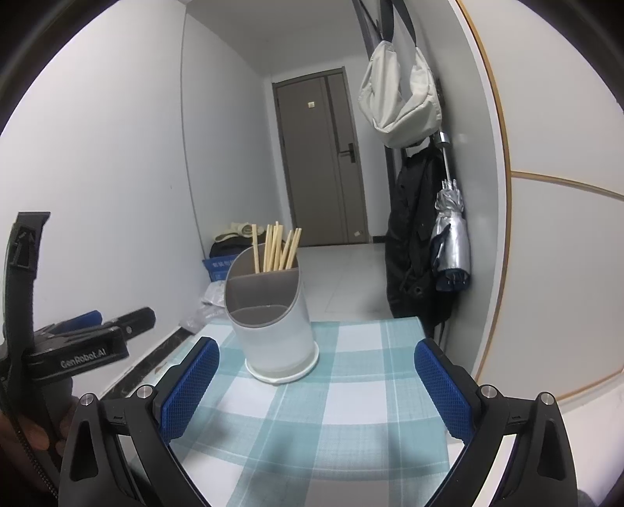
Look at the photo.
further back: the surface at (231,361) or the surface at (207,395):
surface at (231,361)
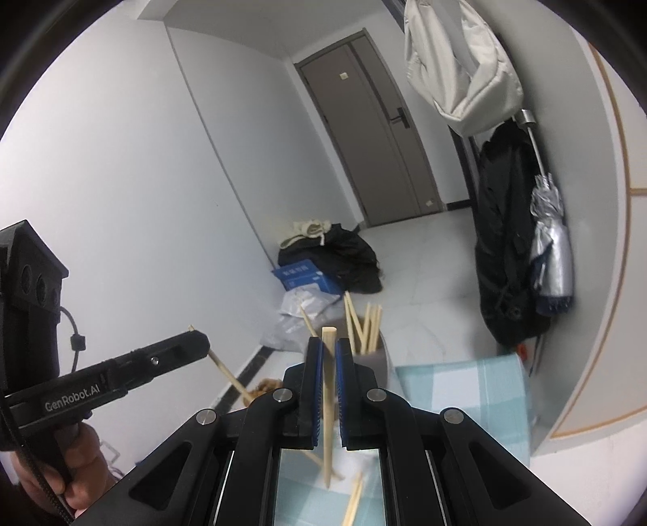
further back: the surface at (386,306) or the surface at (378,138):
surface at (378,138)
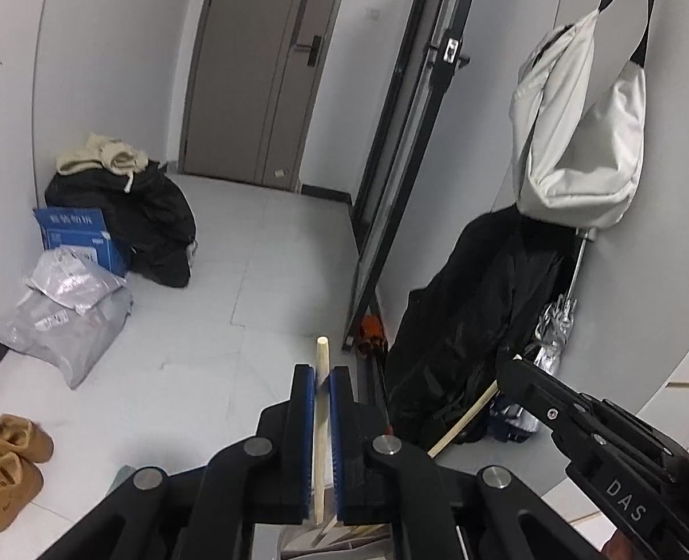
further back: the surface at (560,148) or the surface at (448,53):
surface at (448,53)
